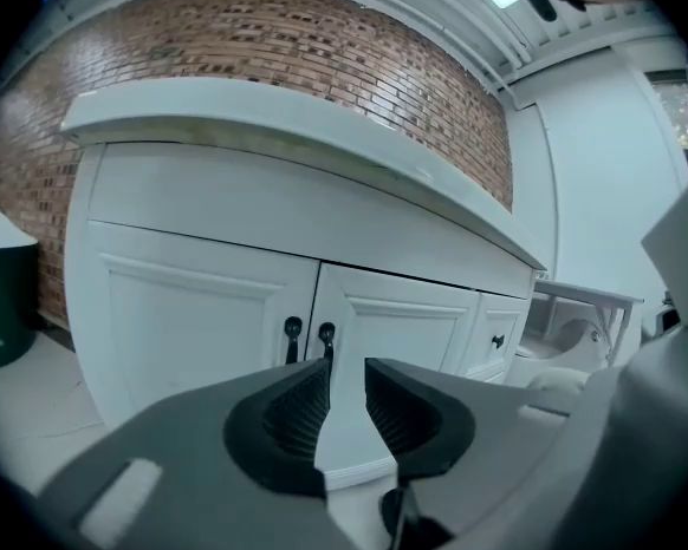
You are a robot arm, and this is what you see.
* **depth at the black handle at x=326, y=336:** 18.8 cm
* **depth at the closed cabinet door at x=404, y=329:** 23.2 cm
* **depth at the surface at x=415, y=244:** 21.7 cm
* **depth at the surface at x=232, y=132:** 11.5 cm
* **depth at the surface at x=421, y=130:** 71.7 cm
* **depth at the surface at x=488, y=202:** 20.3 cm
